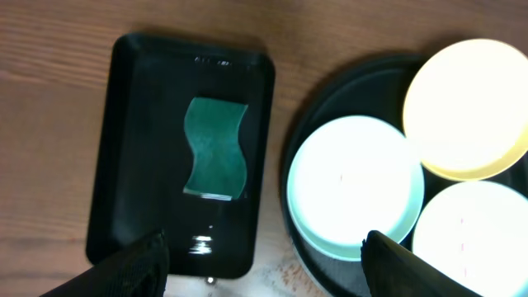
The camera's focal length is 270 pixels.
the rectangular tray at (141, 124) approach depth from the jaw tips (cm): 24.8
the rectangular tray L-R distance from jaws (cm): left 15.8
